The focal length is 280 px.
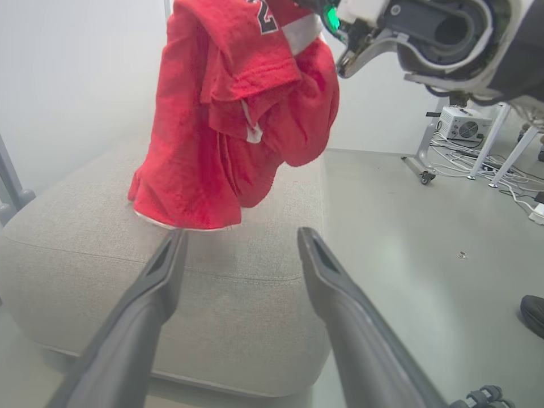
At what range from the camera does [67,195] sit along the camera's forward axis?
0.449 m

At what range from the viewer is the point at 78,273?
36.3 centimetres

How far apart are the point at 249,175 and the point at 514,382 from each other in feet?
2.432

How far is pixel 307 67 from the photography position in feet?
0.747

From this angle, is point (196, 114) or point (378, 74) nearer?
point (196, 114)

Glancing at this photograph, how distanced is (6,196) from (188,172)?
0.707 meters

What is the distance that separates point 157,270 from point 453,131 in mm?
2412

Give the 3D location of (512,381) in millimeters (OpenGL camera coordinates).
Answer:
(513, -378, -583)

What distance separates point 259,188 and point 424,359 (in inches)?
23.17

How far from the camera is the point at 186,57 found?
216 mm

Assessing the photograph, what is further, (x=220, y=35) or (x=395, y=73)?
(x=395, y=73)

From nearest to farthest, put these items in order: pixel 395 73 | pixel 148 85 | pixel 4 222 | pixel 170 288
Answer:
pixel 170 288 → pixel 4 222 → pixel 148 85 → pixel 395 73

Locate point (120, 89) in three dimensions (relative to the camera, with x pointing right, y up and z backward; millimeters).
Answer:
(-587, 449, -1040)

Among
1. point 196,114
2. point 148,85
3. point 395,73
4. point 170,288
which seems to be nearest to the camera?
point 170,288

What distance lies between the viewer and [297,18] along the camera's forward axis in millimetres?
211

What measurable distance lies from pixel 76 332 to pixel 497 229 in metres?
1.384

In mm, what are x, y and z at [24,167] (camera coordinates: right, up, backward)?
(-664, 101, -678)

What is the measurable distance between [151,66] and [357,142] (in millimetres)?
1106

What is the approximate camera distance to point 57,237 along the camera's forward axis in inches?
14.99

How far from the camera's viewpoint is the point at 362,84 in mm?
1419

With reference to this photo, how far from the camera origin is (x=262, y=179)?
286mm

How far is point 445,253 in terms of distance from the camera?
95.2 centimetres

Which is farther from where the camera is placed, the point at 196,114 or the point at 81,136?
the point at 81,136
